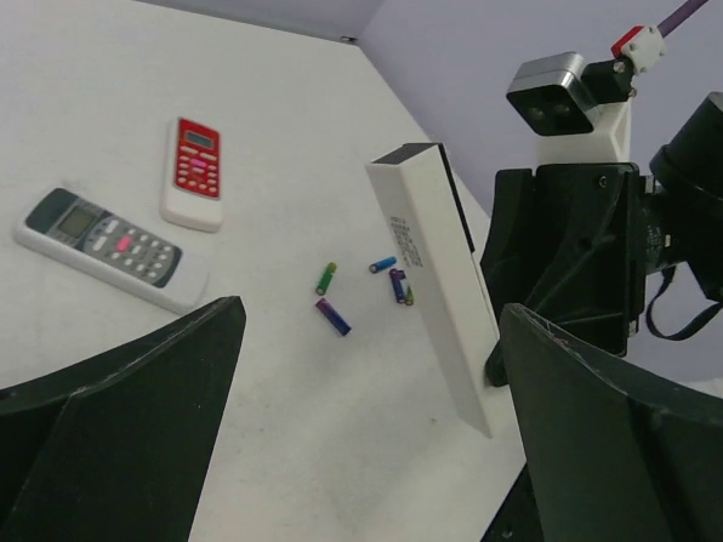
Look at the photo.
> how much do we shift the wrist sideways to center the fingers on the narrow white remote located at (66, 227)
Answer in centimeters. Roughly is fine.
left 22 cm
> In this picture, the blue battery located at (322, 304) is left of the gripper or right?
left
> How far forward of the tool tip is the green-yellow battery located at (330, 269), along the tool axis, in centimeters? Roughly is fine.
22 cm
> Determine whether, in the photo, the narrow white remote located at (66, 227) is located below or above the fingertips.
above
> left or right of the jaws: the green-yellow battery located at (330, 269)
left
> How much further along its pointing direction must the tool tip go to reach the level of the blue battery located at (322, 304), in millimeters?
178 mm
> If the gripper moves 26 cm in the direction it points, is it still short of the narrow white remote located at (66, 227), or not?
no
